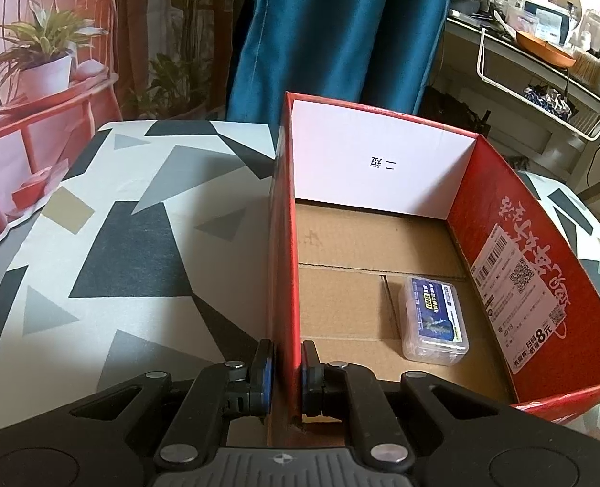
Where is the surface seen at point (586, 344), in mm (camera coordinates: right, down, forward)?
(207, 68, 186)

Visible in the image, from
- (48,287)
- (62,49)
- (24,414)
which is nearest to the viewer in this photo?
(24,414)

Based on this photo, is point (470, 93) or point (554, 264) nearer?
point (554, 264)

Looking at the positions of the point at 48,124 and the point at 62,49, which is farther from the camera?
the point at 48,124

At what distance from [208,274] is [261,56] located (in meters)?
0.366

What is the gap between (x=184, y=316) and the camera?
277 mm

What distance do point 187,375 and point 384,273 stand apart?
211 mm

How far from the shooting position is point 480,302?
1.090 ft

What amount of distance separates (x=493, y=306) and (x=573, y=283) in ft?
0.341

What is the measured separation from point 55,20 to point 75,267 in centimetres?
69.9

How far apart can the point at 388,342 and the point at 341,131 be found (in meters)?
0.214

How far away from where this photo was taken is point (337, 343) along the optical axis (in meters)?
0.280

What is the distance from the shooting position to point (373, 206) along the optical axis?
0.408 m

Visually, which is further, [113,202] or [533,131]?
[533,131]

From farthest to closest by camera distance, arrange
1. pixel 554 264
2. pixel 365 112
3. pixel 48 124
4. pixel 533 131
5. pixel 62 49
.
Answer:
pixel 533 131, pixel 48 124, pixel 62 49, pixel 365 112, pixel 554 264

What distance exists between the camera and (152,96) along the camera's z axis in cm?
96.8

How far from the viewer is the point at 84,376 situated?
217mm

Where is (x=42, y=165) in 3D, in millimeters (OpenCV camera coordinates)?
(-653, -211, 723)

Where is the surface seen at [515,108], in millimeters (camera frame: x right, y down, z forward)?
(815, -522, 1104)

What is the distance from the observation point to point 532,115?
1.079 meters

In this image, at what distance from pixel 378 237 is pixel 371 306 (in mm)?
98

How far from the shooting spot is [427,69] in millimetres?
585

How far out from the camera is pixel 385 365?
26.9cm
